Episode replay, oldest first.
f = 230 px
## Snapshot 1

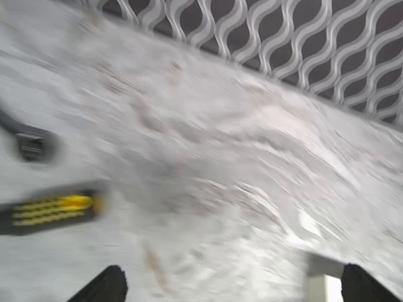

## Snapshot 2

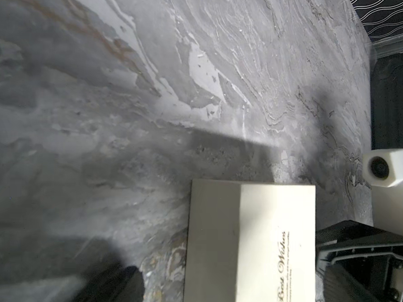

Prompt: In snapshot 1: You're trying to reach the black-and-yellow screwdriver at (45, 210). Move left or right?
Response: Confirmed: left.

